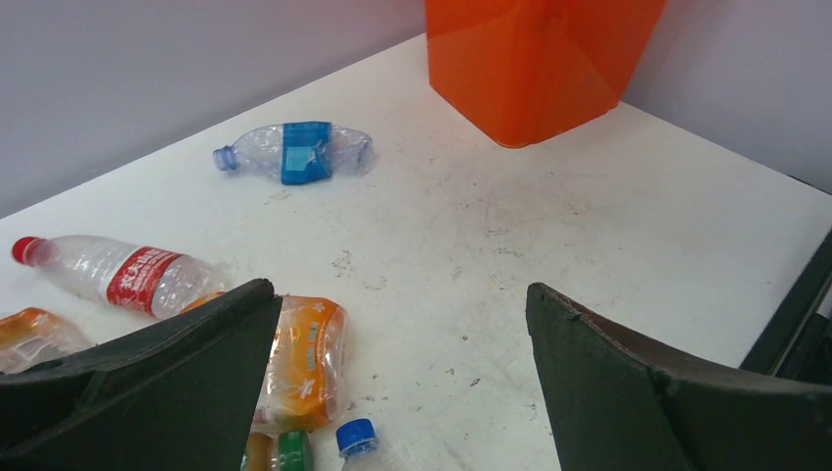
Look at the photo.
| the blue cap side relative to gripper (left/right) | left |
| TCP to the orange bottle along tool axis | 6 centimetres |
